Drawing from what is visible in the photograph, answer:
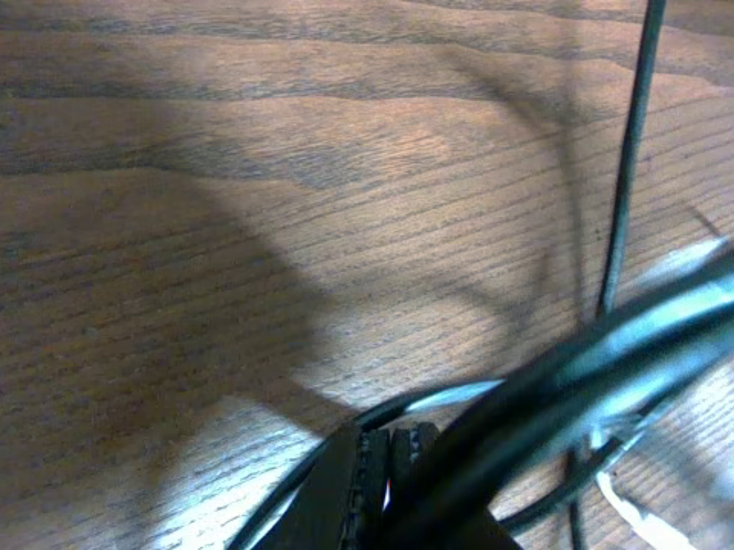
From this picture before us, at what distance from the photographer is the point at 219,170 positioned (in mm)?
114

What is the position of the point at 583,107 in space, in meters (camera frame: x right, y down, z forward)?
(0.072, -0.056, 0.162)

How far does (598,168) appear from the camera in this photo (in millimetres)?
164

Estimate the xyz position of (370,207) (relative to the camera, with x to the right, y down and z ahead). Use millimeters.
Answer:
(1, -18, 129)

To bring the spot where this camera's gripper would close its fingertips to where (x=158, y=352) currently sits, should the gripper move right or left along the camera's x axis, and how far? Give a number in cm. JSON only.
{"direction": "left", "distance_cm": 4.8}

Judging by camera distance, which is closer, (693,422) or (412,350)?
(412,350)

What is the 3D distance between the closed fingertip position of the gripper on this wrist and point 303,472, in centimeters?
3.5

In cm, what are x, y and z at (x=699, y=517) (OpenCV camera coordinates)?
(12.8, 9.3, 18.3)

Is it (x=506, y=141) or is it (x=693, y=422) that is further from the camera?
(x=693, y=422)

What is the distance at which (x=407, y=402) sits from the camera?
13.3cm

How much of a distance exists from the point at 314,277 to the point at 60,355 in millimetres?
55

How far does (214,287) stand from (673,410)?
0.553ft

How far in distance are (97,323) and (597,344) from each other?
0.146 metres

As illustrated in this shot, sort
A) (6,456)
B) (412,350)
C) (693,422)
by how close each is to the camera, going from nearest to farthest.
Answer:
(6,456) < (412,350) < (693,422)

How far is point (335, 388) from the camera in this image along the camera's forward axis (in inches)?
4.90

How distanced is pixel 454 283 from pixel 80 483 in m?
0.099

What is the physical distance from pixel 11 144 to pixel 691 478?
23.4 centimetres

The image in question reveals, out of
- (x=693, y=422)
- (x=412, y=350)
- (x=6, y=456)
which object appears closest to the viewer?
(x=6, y=456)

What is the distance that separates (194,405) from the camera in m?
0.111

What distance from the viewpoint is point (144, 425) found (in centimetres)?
10.7

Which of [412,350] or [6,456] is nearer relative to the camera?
[6,456]

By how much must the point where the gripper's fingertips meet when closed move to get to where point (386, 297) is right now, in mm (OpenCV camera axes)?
(2, -28, 36)

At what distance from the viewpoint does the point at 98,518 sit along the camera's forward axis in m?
0.103

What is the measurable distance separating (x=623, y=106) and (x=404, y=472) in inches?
6.11

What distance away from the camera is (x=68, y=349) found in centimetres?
10.2

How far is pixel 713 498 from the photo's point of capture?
187mm

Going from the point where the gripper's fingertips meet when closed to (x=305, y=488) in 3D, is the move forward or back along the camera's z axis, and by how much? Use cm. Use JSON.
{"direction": "back", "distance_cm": 2.7}
